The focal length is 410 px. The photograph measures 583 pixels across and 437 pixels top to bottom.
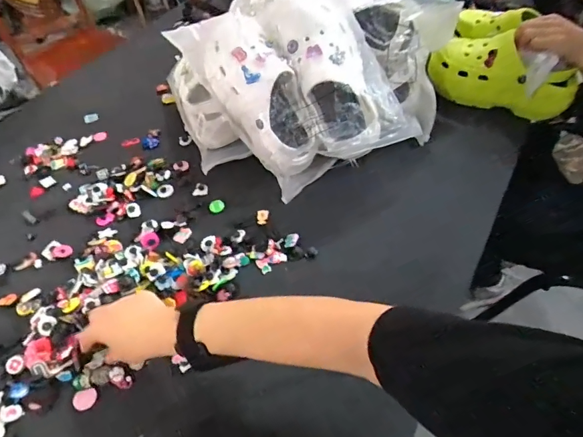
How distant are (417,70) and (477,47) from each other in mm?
167

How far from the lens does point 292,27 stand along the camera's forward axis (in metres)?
0.615

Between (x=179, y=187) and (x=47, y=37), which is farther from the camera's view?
(x=47, y=37)

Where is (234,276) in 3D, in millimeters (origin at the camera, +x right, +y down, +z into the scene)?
(-82, 83, 583)

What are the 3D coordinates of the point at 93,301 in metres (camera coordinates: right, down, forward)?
(-0.270, 0.114, 0.557)

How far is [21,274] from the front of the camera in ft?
2.053

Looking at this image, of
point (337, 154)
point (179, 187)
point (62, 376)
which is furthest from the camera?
point (179, 187)

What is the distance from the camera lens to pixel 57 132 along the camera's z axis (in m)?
0.868

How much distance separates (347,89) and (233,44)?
0.194 meters

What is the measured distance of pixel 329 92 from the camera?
0.601 meters

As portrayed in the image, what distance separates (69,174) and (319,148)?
46.8 centimetres

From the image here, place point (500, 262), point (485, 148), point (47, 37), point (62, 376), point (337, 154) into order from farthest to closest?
1. point (47, 37)
2. point (500, 262)
3. point (485, 148)
4. point (337, 154)
5. point (62, 376)

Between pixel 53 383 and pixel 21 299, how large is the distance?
0.148m

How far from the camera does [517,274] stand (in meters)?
1.180

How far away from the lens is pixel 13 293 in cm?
59.8

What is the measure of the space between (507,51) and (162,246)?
0.681 meters

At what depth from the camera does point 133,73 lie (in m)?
0.864

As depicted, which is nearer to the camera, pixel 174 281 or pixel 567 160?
pixel 174 281

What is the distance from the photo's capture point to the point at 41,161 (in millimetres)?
785

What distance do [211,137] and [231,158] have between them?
0.167 feet

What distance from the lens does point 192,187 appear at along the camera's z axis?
2.327 feet

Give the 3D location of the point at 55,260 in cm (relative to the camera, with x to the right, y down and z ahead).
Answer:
(-36.4, 6.5, 63.1)
